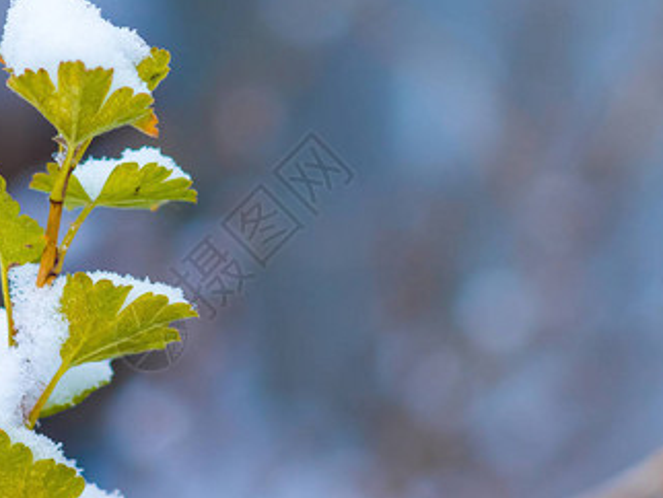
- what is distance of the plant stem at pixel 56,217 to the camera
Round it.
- 7 inches
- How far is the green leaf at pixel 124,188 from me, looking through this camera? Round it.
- 8 inches
